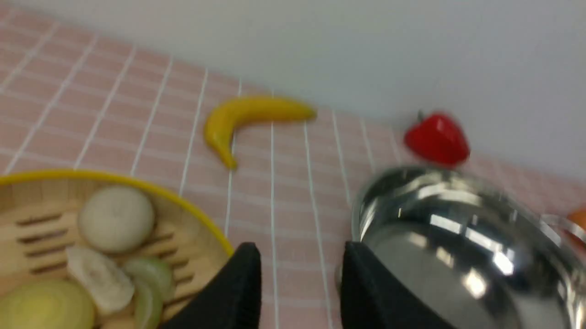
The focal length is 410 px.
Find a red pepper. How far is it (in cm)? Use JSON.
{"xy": [434, 137], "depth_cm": 55.3}
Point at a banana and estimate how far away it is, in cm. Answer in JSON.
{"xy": [243, 111], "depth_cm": 46.7}
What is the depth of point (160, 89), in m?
0.476
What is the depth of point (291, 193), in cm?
43.8
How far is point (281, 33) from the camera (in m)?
0.514
